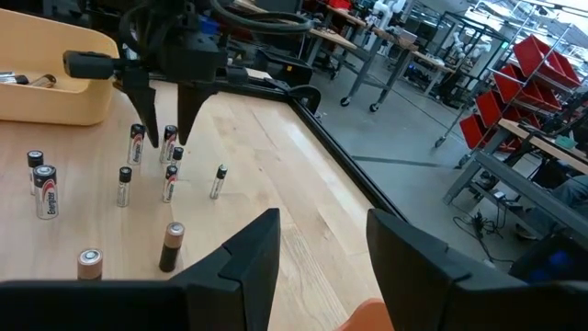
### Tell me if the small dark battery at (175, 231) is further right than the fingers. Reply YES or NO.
NO

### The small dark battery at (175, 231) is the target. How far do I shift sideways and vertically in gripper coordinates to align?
0.102 m to the left, 0.067 m down

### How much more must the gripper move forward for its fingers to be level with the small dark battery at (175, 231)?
0.095 m

